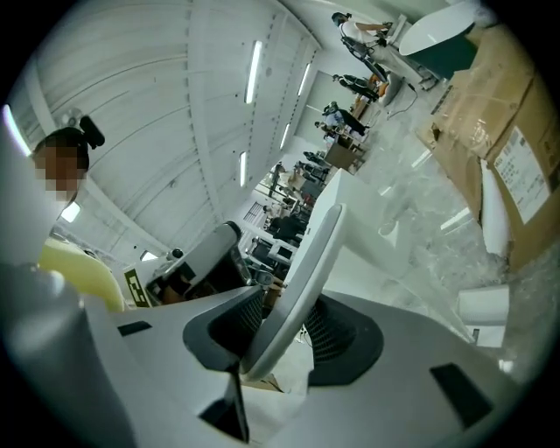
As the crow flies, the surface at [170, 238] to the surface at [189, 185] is 1.24m.
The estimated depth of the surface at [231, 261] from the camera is 0.16m.
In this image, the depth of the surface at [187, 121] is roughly 1.47m.
